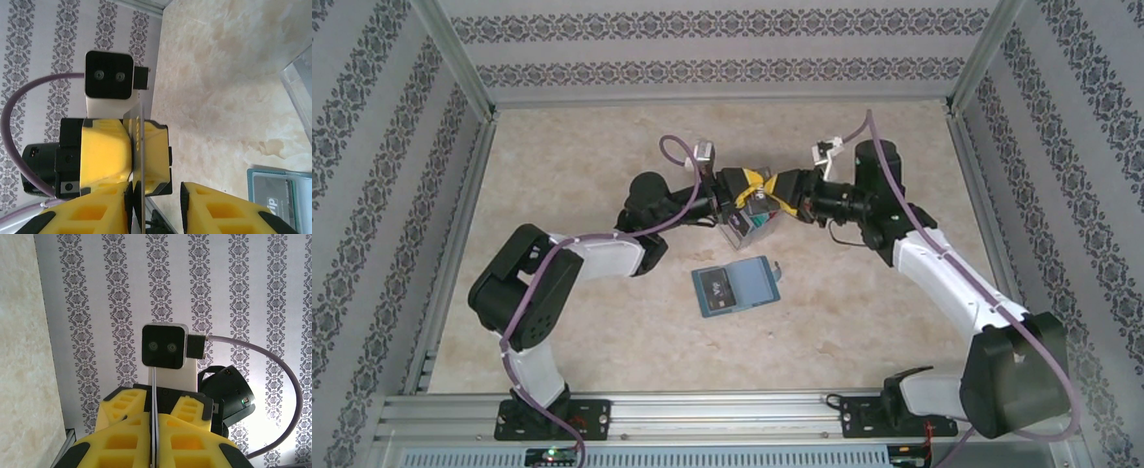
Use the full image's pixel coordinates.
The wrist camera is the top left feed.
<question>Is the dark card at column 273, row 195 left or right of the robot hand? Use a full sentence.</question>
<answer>In this image, the dark card at column 273, row 195 sits on the gripper's right.</answer>
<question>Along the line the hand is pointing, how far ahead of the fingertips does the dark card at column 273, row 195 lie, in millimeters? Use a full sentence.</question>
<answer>The approach depth from the fingertips to the dark card at column 273, row 195 is about 124 mm.</answer>
